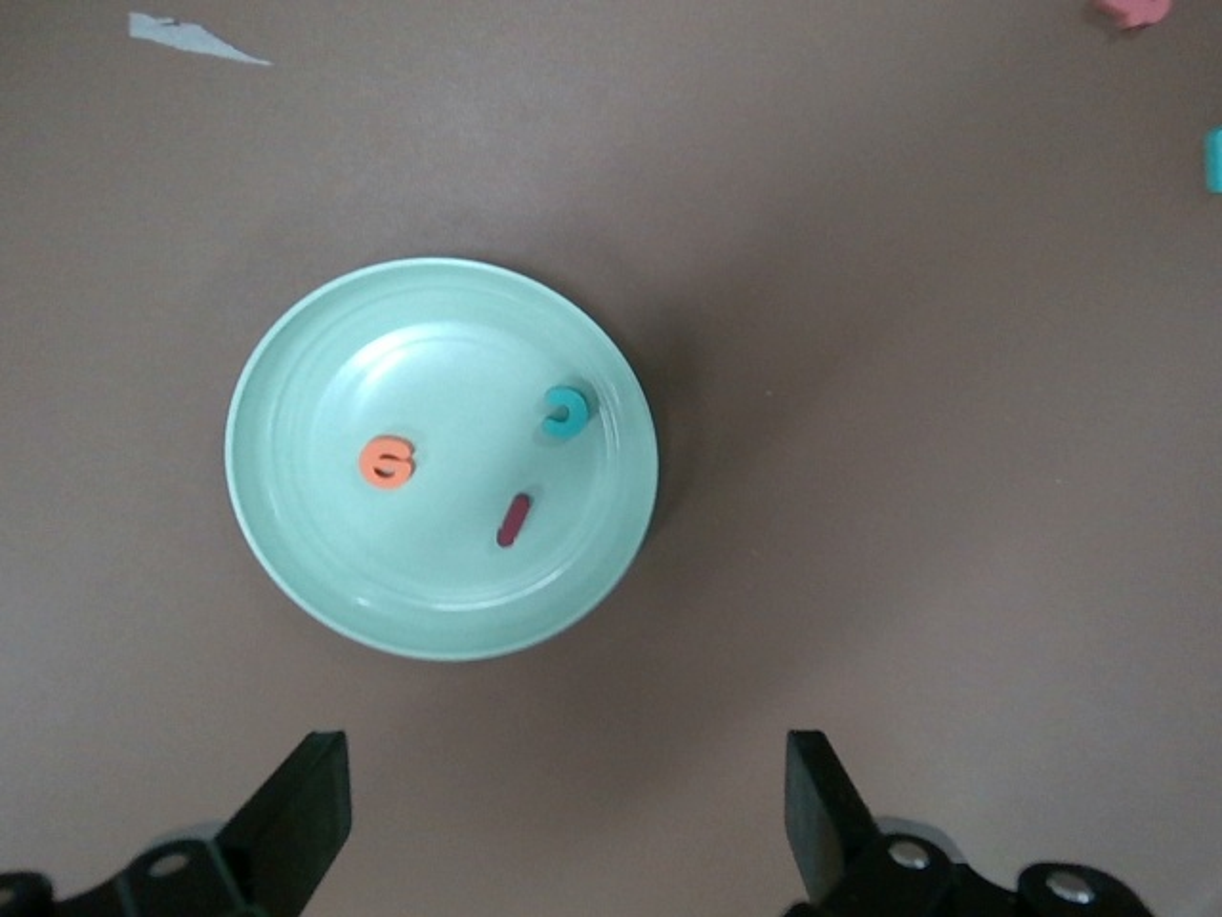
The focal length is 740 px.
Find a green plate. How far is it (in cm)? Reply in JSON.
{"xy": [440, 354], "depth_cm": 34.8}
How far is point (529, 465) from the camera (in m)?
0.370
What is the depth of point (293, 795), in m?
0.123
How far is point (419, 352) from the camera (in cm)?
34.6
